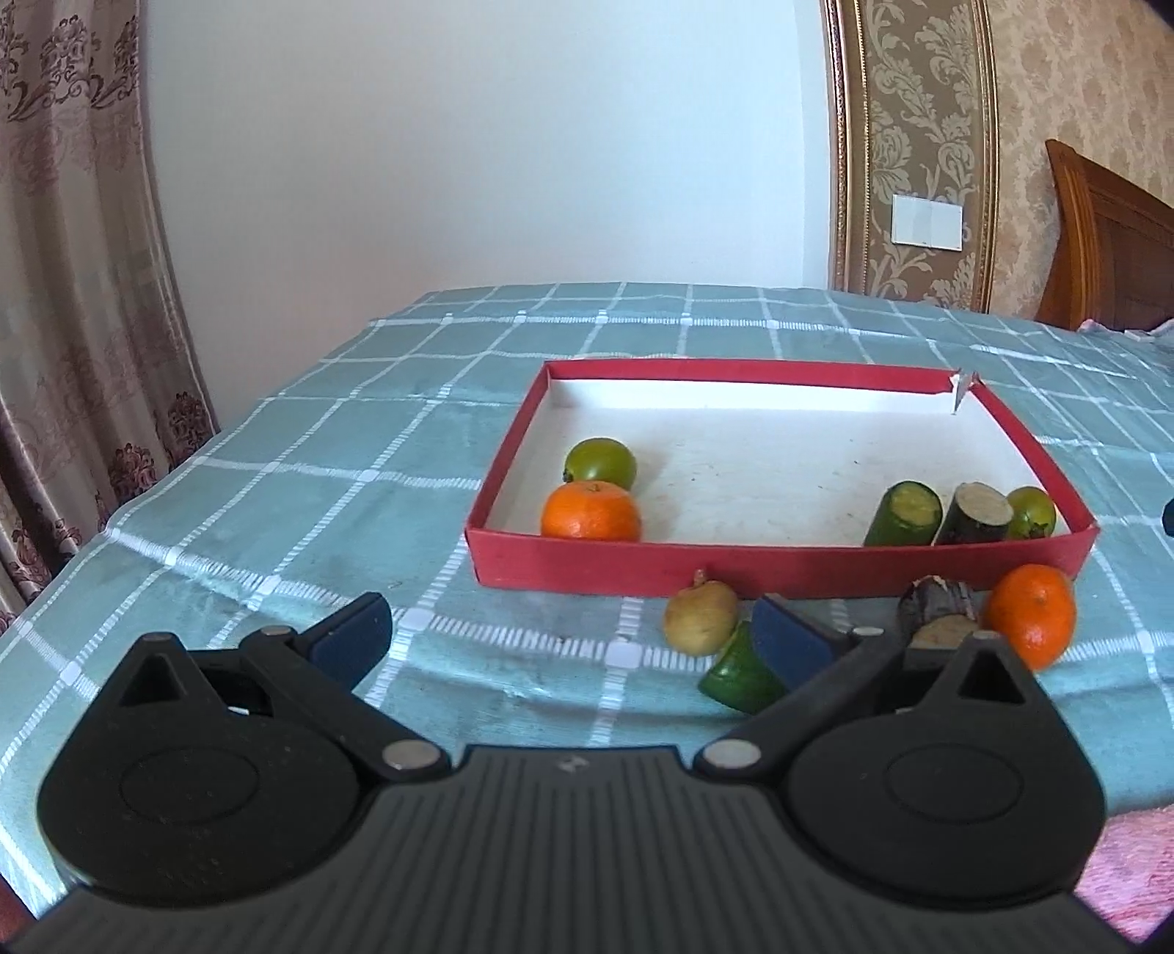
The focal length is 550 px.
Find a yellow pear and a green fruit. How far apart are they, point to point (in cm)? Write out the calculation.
Yellow pear: at (701, 615), depth ≈ 18.9 cm
Green fruit: at (600, 463), depth ≈ 27.1 cm
Difference in the image plane ≈ 6.4 cm
Depth difference = 27.1 - 18.9 = 8.2 cm
Distance = sqrt(difference in the image plane^2 + depth difference^2) = sqrt(6.4^2 + 8.2^2) = 10.4 cm
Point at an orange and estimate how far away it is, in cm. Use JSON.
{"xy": [1032, 615], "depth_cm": 15.2}
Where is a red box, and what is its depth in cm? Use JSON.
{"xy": [661, 569], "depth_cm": 21.5}
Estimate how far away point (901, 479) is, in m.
0.29
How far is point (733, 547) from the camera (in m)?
0.20
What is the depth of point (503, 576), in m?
0.23
